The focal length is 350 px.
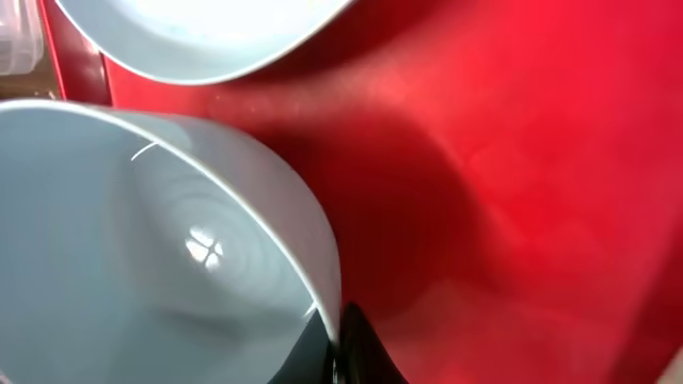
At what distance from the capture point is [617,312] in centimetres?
8.2

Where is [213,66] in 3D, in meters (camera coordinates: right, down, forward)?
(-0.039, -0.039, 0.108)

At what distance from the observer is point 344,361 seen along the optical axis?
7.2 centimetres

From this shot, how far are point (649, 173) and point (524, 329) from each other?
4.9 cm

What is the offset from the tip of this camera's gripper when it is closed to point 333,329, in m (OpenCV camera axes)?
(-0.001, -0.006, -0.022)

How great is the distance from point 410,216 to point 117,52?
11.2cm

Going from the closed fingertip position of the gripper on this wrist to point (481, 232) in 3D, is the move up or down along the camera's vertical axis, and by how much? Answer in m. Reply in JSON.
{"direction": "up", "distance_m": 0.024}

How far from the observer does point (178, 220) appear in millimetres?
134

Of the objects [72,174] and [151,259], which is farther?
[151,259]

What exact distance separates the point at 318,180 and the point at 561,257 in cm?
7.2

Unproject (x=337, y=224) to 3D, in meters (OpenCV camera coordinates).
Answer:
(0.000, 0.011, 0.117)

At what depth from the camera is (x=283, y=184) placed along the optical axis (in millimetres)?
92

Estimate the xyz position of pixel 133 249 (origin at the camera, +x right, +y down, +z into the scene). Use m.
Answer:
(-0.079, 0.022, 0.132)

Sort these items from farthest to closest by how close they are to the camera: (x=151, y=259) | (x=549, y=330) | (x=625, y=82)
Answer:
(x=151, y=259)
(x=549, y=330)
(x=625, y=82)

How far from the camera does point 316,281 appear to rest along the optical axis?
0.244ft

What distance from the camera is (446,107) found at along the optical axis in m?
0.089

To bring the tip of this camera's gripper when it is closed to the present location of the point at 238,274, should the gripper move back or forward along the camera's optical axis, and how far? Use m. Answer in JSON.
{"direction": "forward", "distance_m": 0.041}

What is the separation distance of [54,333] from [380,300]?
10.8 centimetres

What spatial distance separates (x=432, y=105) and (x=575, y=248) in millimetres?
49

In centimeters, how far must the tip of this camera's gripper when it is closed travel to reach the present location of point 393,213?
3.4

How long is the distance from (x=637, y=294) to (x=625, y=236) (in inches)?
0.58

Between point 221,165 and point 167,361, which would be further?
point 167,361

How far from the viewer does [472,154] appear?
8.9 centimetres

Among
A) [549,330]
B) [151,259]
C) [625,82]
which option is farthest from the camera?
[151,259]

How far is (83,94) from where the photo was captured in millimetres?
155

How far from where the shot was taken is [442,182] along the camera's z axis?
0.095 meters
